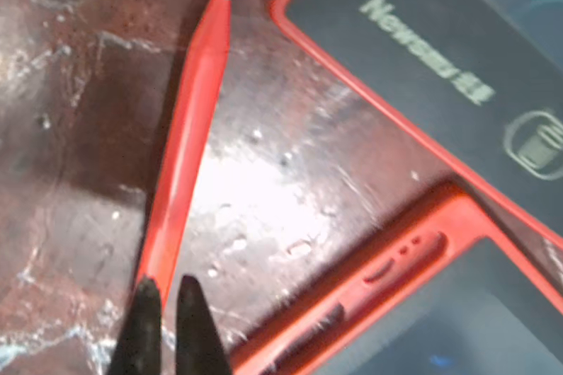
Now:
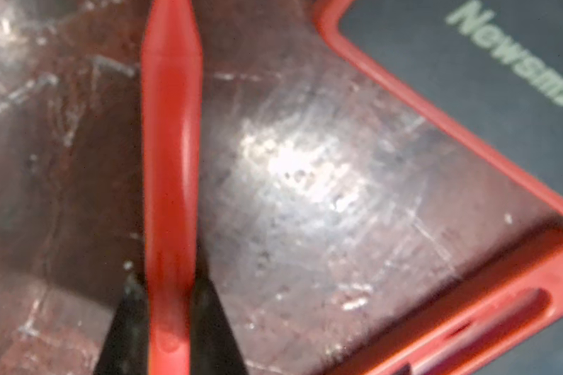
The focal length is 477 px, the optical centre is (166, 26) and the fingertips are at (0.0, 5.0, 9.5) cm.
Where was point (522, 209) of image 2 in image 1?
[425, 168]
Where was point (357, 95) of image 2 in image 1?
[299, 70]
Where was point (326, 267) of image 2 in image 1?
[276, 217]
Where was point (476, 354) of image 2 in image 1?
[395, 292]
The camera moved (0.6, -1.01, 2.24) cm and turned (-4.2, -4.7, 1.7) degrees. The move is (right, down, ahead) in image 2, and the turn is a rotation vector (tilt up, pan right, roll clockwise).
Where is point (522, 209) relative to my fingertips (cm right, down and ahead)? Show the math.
Same point in image 1: (425, 168)
Lens distortion: small
Without the rotation = (425, 168) rotated by (4.2, 4.7, -1.7) degrees = (476, 128)
Disparity in y = 128 - 209 = -81 px
Pixels from centre = 128 - 26 = 102 px
Depth = (focal length * move down - pixels from centre * move ahead) / disparity = (477 * (-1.01) - 102 * 2.24) / (-81) = (-481.77 - 228.48) / (-81) = -710.25 / (-81) = 8.8 cm
Right of the camera: about 6.6 cm
Down from the camera: about 3.2 cm
Offset = (right, down, depth) - fingertips = (6.6, 3.2, 8.8) - (0.0, 5.0, 9.5) = (6.6, -1.8, -0.7) cm
Would closing now pinch that exact spot? no
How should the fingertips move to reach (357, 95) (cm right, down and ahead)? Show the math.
Same point in image 1: (299, 70)
Lens distortion: small
Without the rotation = (299, 70) rotated by (4.2, 4.7, -1.7) degrees = (342, 31)
Disparity in y = 31 - 95 = -64 px
Pixels from centre = 31 - 26 = 5 px
Depth = (focal length * move down - pixels from centre * move ahead) / disparity = (477 * (-1.01) - 5 * 2.24) / (-64) = (-481.77 - 11.2) / (-64) = -492.97 / (-64) = 7.7 cm
Right of the camera = (x - centre x) * depth / focal length = (357 - 166) * 7.7 / 477 = 3.1 cm
Down from the camera = (y - centre y) * depth / focal length = (95 - 26) * 7.7 / 477 = 1.1 cm
Offset = (right, down, depth) - fingertips = (3.1, 1.1, 7.7) - (0.0, 5.0, 9.5) = (3.1, -3.9, -1.8) cm
Would closing now pinch that exact spot? no
